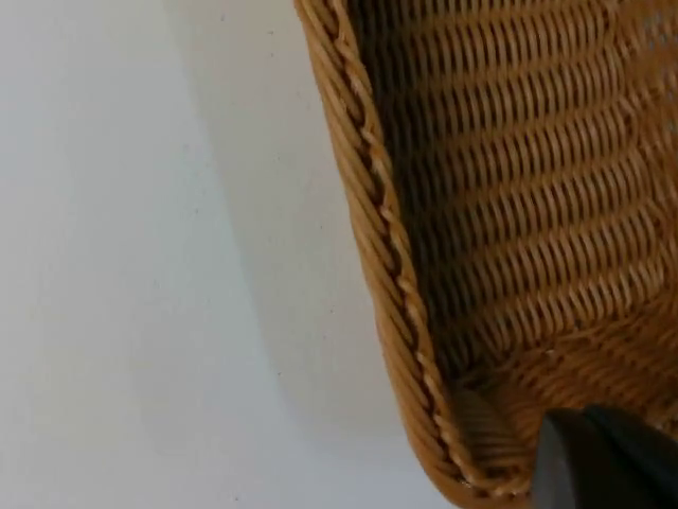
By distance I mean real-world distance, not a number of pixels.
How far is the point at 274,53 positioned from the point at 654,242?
0.183 meters

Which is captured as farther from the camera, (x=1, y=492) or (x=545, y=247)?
(x=545, y=247)

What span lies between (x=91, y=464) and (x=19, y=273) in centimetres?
7.0

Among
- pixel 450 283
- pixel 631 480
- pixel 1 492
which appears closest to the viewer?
pixel 631 480

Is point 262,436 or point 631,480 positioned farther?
point 262,436

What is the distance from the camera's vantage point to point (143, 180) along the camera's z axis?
23.6 cm

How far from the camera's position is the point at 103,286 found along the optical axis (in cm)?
22.9

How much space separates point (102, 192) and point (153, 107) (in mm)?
36

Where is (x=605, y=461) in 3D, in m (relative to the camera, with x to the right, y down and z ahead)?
(0.037, 0.028, 0.093)

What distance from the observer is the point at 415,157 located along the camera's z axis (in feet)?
0.857

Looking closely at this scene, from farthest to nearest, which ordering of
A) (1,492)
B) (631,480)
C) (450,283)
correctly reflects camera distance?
1. (450,283)
2. (1,492)
3. (631,480)

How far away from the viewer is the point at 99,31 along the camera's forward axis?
23.6cm

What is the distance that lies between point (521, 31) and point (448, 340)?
0.134m

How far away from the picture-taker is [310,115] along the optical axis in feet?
0.840

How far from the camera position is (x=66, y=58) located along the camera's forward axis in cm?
23.2

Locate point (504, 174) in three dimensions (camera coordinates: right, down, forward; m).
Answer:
(0.067, -0.038, 0.272)

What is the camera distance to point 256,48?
0.252 m

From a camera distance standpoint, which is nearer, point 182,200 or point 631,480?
point 631,480

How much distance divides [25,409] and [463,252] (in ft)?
0.561

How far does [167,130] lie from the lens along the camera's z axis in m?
0.240

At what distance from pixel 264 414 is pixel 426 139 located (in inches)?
4.95

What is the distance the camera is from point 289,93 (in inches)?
10.01

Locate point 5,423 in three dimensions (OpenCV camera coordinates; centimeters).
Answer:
(-11.2, 5.2, 21.8)
